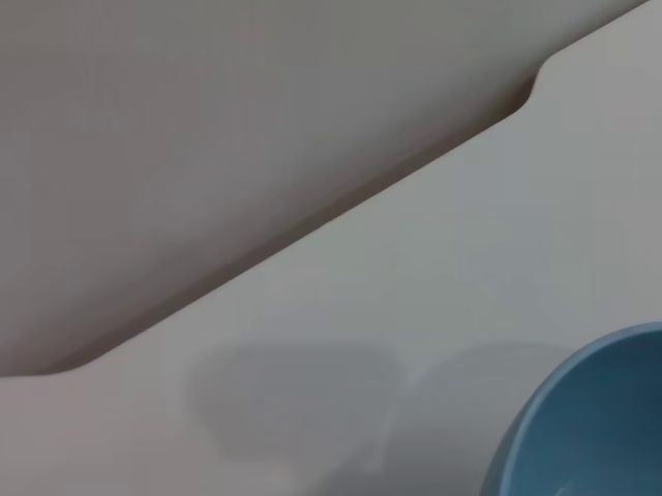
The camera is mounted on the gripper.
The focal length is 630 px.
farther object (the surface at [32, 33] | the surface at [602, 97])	the surface at [602, 97]
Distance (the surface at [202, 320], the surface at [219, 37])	14 cm
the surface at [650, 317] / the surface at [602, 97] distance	16 cm
